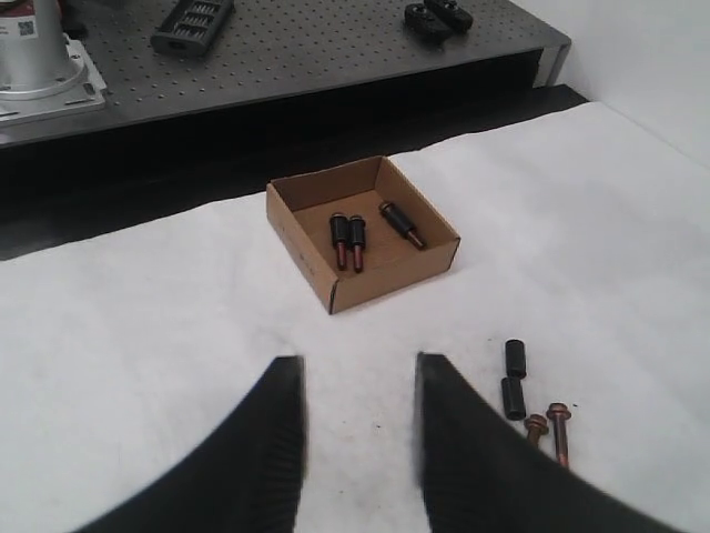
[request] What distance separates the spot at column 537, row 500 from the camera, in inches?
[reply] About 2.6 in
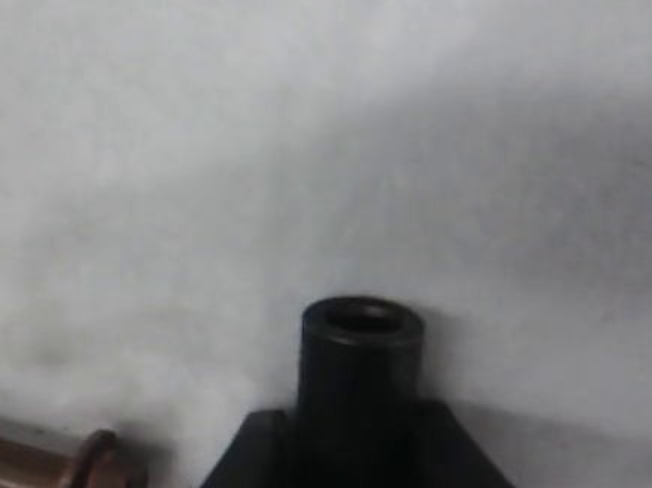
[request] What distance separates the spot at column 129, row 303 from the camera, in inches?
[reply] About 4.4 in
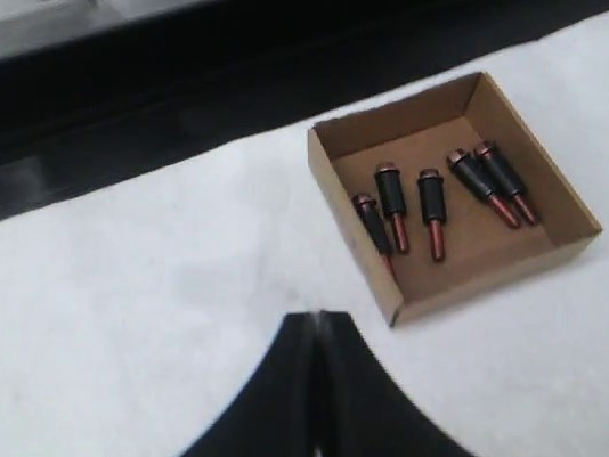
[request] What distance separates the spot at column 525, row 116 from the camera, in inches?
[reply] About 18.5 in
